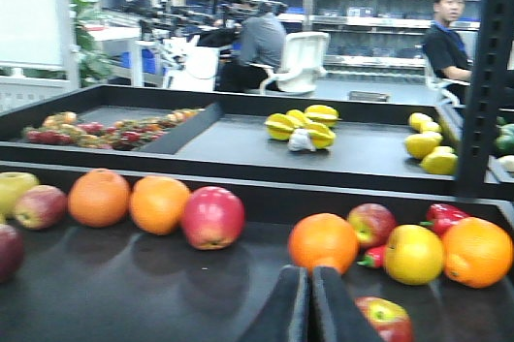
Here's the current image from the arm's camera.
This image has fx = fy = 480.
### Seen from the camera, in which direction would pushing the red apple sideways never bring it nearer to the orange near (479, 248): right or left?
Left

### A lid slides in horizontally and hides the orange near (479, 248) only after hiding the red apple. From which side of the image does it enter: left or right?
Left

